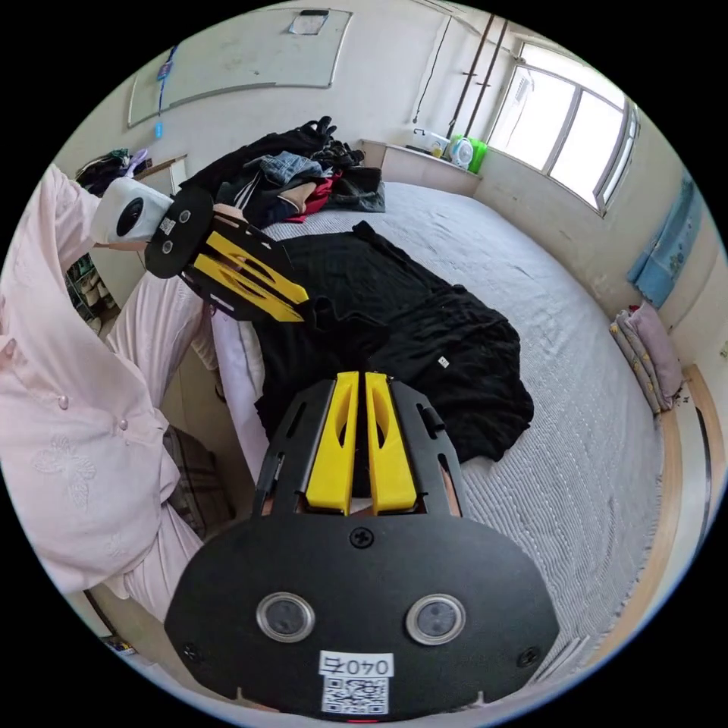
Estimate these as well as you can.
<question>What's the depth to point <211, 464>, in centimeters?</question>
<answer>52.1cm</answer>
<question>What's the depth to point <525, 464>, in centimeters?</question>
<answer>27.0cm</answer>
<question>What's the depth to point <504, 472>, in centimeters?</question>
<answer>26.1cm</answer>
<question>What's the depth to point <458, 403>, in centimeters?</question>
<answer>29.0cm</answer>
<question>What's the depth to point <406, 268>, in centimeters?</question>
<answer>45.9cm</answer>
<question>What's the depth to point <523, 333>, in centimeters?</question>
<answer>44.9cm</answer>
